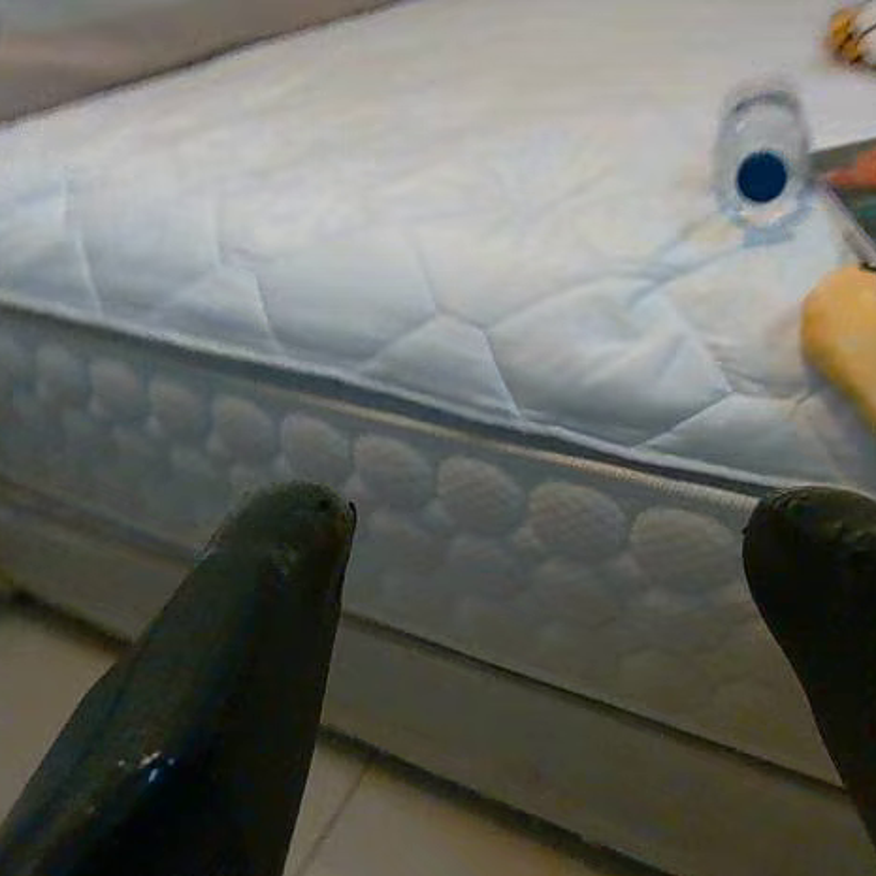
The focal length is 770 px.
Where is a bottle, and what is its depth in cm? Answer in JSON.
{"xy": [762, 155], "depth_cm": 42.3}
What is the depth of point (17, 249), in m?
0.627
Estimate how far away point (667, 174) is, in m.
0.468
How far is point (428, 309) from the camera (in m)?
0.449
